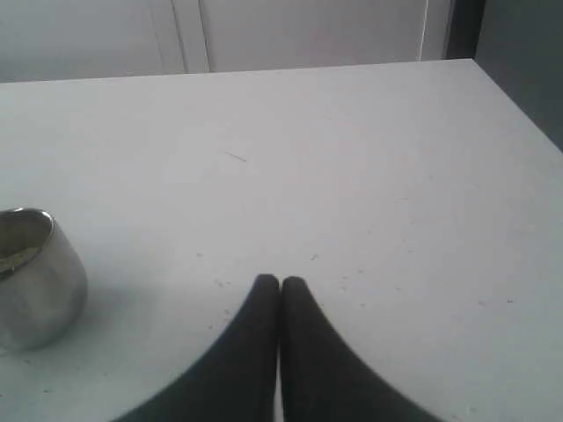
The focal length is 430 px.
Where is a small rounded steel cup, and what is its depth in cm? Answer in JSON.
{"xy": [35, 282], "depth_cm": 28.7}
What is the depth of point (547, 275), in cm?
32.7
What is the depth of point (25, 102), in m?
0.684
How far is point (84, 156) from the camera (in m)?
0.526
